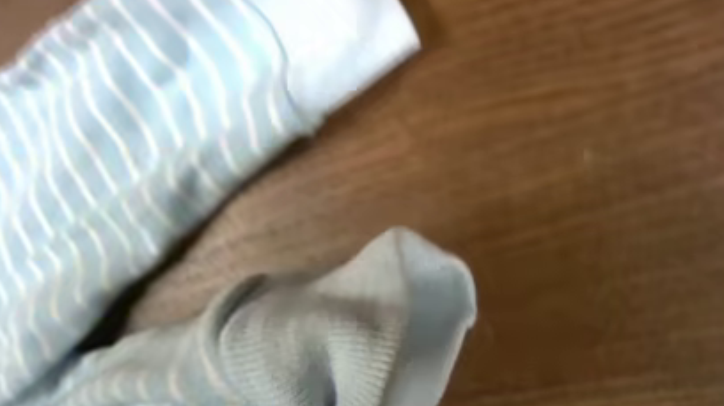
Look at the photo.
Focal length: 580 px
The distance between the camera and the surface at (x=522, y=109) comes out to fourteen centimetres.
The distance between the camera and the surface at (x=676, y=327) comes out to fourteen centimetres.
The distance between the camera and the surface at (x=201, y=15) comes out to sixteen centimetres.
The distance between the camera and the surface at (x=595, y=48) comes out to fourteen centimetres.
